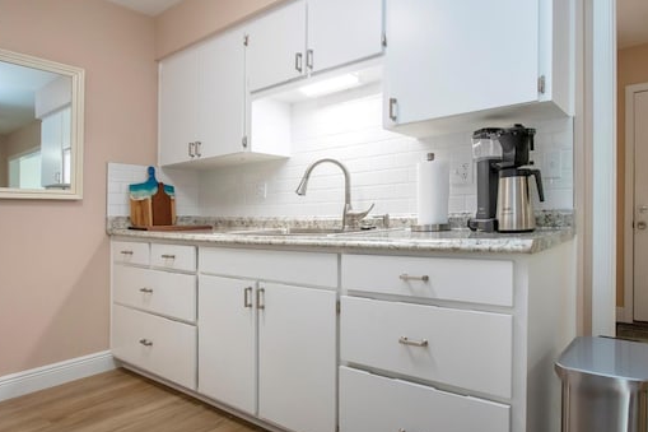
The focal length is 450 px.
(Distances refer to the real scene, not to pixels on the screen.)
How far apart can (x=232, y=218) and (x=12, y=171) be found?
133 centimetres

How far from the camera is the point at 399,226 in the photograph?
7.62 feet

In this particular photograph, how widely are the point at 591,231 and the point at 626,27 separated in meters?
2.87

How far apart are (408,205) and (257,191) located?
1.16 meters

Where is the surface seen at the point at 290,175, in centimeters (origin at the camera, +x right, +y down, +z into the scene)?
(-21, -26, 285)

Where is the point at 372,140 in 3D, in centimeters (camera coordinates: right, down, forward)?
(27, -42, 244)

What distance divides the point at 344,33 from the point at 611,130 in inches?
49.1

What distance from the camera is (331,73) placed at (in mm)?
2215

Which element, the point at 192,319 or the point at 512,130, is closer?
the point at 512,130

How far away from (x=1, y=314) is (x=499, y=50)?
9.46 ft

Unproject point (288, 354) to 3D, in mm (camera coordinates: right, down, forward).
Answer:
(-149, 578, 1885)

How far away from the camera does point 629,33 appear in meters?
3.81

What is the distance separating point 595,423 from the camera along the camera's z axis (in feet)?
4.29

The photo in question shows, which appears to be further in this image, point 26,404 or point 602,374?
point 26,404

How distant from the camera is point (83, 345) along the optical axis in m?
2.85

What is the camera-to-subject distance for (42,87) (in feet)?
8.76

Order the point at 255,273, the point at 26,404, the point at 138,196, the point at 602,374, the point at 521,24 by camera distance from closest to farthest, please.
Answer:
the point at 602,374 < the point at 521,24 < the point at 255,273 < the point at 26,404 < the point at 138,196

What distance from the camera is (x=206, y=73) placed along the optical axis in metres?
2.89

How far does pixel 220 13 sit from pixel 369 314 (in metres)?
2.11

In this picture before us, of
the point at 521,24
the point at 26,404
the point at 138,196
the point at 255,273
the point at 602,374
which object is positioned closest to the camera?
the point at 602,374

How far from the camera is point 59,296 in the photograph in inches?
109

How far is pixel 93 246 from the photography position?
9.56 ft

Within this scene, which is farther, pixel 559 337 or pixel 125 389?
pixel 125 389
